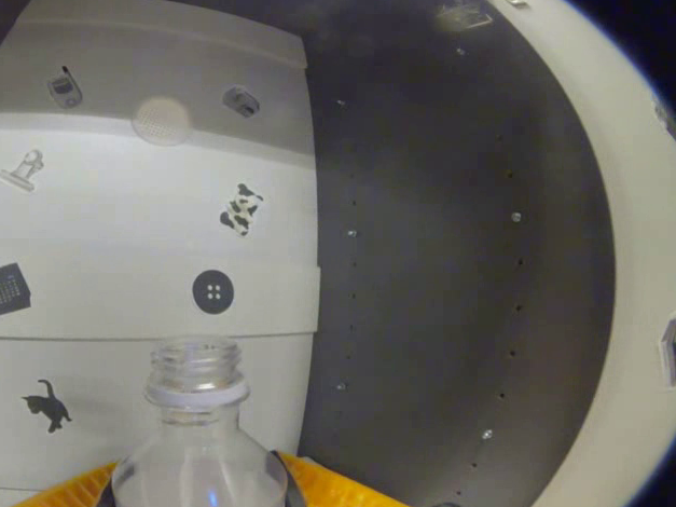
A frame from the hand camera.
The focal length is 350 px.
camera-to-point (81, 379) distance ... 5.9 centimetres.
camera-to-point (246, 190) distance ... 9.3 centimetres.
camera-to-point (17, 374) distance ... 4.7 centimetres.
camera-to-open cabinet seen at (126, 228) distance ... 7.0 centimetres.
camera-to-point (100, 279) distance ... 6.4 centimetres.
